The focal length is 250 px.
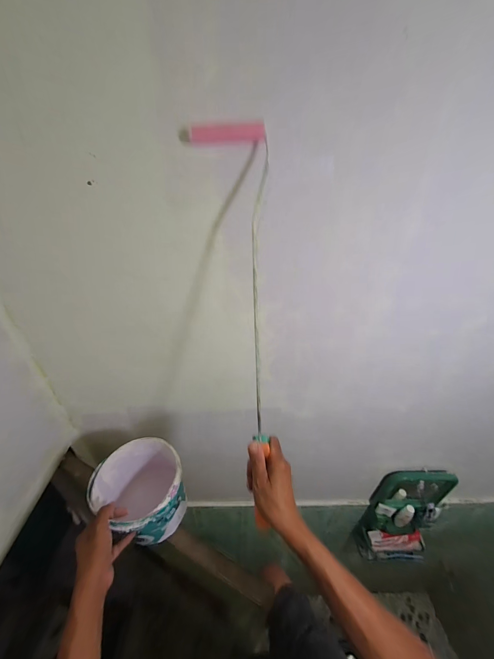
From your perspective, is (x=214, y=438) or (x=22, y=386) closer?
(x=22, y=386)

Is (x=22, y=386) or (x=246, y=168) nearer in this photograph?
(x=246, y=168)

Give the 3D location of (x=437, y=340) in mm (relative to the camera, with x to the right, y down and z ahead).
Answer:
(464, 28, 614)

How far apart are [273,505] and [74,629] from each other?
282 millimetres

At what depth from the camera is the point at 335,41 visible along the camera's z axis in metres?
0.322

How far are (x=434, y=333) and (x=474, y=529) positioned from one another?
5.130 feet

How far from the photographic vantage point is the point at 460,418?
81.8 cm

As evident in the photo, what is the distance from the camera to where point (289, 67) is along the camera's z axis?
338mm

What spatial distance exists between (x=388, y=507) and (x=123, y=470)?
1.002m

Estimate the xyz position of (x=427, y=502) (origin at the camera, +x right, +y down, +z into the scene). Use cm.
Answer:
(70.0, 67.2, 97.9)

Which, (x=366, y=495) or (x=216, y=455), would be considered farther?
(x=366, y=495)

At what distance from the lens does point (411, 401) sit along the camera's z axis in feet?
2.276

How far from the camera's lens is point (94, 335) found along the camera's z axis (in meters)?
0.613

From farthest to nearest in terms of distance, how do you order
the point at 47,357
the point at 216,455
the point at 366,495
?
the point at 366,495 > the point at 216,455 > the point at 47,357

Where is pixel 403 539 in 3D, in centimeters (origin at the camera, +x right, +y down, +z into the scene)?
(65.2, 87.3, 104.9)

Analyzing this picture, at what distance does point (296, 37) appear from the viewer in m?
0.319

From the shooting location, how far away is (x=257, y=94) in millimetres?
350

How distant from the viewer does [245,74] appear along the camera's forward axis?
0.336 meters

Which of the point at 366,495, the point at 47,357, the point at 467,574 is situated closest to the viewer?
the point at 47,357

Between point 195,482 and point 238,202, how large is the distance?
0.834 m

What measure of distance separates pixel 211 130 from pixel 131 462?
0.670 meters

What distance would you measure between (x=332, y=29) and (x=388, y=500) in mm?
1342

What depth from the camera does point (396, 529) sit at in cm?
103.5
